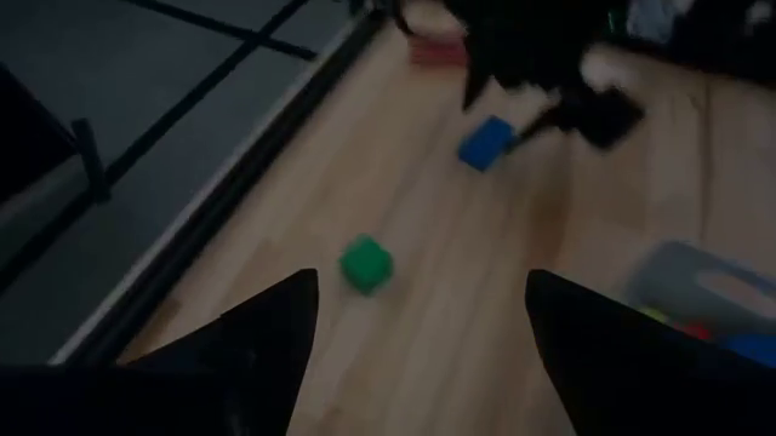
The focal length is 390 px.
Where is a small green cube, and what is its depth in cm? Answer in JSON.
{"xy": [365, 260], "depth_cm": 29.7}
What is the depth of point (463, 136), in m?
0.40
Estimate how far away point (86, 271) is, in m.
1.22
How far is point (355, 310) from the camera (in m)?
0.31
